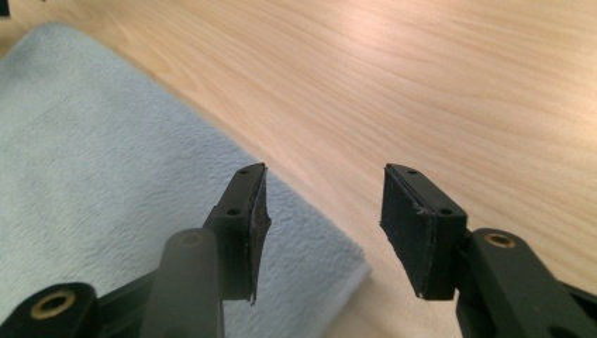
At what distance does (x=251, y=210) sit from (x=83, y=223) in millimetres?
153

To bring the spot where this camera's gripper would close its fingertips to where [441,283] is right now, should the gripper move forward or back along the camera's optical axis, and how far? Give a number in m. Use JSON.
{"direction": "back", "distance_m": 0.038}

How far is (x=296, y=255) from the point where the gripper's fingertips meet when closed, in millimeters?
50

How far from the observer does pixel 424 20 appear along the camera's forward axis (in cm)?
23.3

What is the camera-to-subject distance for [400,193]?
0.088 m

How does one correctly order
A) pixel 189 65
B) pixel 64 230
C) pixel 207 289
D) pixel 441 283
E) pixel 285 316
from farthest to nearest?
pixel 189 65
pixel 64 230
pixel 285 316
pixel 441 283
pixel 207 289

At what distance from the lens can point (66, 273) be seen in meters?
0.162

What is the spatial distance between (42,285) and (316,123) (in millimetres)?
177

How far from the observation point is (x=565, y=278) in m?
0.130

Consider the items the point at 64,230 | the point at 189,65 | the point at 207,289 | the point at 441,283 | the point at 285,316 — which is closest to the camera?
the point at 207,289

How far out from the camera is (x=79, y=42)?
0.278 meters

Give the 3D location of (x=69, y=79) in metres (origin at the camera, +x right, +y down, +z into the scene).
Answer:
(-0.191, -0.075, 0.254)

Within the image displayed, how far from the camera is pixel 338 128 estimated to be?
0.191m

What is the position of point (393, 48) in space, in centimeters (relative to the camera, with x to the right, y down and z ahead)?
(6.9, -8.7, 22.1)

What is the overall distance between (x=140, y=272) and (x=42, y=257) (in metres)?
0.066

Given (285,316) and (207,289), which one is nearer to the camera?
(207,289)

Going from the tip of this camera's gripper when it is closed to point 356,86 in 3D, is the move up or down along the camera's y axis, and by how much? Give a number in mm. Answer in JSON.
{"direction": "up", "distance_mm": 62}

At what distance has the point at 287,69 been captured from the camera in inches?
8.91

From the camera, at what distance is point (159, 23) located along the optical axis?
0.953 ft

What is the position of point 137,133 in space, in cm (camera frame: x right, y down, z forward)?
(-11.0, -2.4, 20.9)

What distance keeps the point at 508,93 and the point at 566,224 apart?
84 millimetres

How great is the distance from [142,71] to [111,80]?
0.99 inches

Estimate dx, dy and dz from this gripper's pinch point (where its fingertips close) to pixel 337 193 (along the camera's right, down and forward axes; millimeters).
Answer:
(13, 7, 55)

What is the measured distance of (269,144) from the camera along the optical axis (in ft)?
0.630

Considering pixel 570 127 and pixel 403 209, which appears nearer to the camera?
pixel 403 209

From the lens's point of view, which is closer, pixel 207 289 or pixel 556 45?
pixel 207 289

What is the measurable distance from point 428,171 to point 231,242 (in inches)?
5.08
